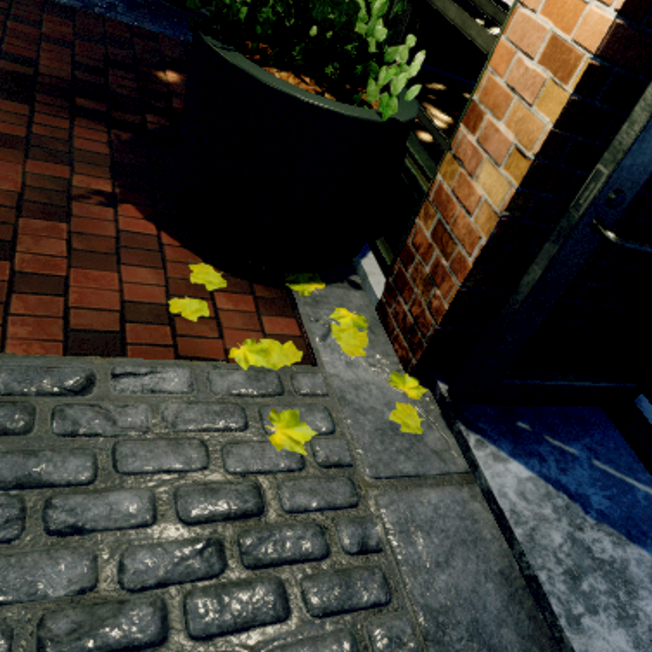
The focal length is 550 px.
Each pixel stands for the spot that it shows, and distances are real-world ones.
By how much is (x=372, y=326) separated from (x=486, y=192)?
2.99ft

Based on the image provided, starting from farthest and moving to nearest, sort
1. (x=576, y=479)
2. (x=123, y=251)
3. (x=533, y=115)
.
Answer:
(x=123, y=251) > (x=576, y=479) > (x=533, y=115)

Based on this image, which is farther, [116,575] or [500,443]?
[500,443]

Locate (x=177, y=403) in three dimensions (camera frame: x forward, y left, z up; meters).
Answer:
(2.05, 0.53, -0.30)

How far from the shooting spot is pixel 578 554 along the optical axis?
1.96 meters

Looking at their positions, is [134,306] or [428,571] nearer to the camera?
[428,571]

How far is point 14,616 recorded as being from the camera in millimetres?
1379

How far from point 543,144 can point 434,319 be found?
2.66 feet

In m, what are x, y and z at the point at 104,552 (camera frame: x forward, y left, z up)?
(1.56, 0.62, -0.65)

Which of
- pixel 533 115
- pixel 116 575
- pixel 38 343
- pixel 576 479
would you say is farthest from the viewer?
pixel 576 479

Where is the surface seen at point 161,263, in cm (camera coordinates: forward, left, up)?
(270, 74, 26)

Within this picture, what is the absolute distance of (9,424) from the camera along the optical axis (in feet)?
5.90

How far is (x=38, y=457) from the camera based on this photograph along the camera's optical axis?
5.70 ft

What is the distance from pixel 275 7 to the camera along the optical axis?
239cm

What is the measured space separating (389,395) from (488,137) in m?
1.11

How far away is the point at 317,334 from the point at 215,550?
47.0 inches

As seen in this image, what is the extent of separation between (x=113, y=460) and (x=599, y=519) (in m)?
1.89

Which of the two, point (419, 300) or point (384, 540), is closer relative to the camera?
point (384, 540)

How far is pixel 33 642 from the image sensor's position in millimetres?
1344

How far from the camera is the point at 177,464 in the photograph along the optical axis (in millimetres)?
1853

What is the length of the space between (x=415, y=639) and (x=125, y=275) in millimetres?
1889

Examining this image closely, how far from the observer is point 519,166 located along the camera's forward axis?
1991mm

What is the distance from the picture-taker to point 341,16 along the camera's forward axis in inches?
96.3
